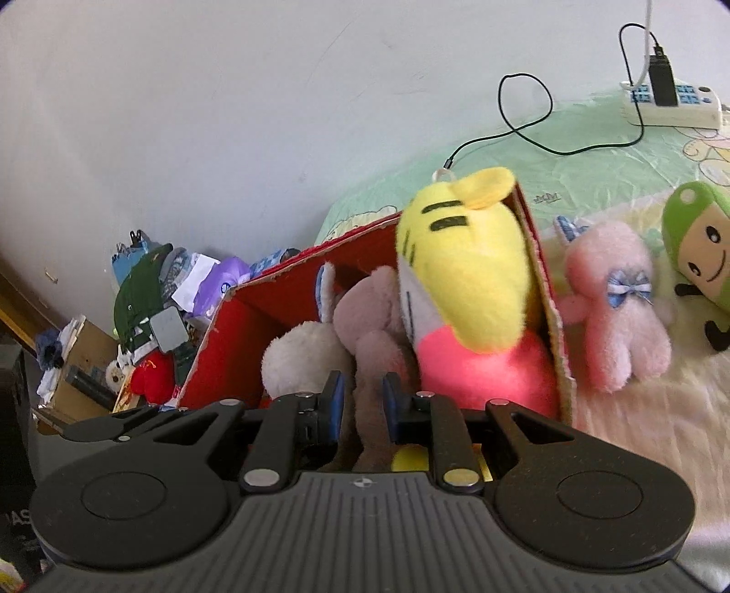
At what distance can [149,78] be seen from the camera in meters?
0.498

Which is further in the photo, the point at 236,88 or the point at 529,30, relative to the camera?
the point at 236,88

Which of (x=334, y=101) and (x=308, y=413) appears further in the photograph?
(x=334, y=101)

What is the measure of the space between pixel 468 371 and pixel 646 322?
15.3 centimetres

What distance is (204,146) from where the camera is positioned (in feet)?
2.053

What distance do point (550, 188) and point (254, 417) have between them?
40.9 cm

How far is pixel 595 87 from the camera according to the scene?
402mm

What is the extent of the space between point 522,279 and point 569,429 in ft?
0.274

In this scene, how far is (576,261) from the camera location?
20.7cm

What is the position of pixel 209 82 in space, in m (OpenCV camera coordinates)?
(-0.300, -0.412, 0.513)

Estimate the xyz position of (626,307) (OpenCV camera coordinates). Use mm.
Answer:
(175, 8, 180)

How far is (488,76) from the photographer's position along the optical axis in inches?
17.69

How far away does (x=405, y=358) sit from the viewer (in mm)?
188

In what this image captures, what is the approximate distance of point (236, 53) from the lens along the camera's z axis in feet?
1.530

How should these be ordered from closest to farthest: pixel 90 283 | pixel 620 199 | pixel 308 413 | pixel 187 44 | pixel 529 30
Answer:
1. pixel 308 413
2. pixel 620 199
3. pixel 529 30
4. pixel 187 44
5. pixel 90 283

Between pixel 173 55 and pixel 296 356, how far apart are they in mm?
653

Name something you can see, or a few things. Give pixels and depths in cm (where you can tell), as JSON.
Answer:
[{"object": "green plush", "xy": [698, 246]}, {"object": "blue bow", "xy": [629, 289], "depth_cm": 18.1}, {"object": "power strip", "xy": [669, 116]}, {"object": "black cable", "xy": [524, 123]}, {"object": "mauve plush", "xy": [369, 327], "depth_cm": 21.8}]

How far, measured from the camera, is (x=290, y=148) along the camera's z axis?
2.020 ft
